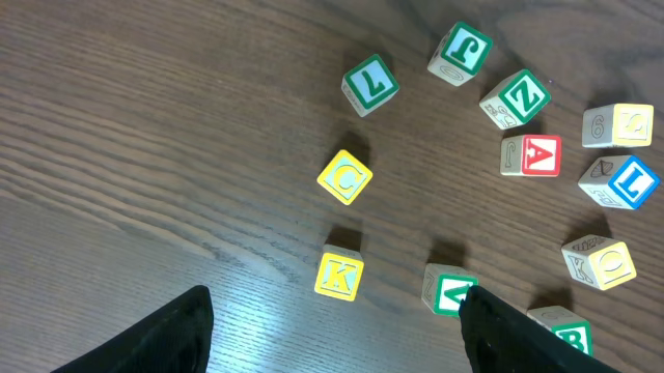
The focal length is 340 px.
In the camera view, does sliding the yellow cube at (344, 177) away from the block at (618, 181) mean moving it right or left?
left
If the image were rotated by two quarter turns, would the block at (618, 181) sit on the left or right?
left
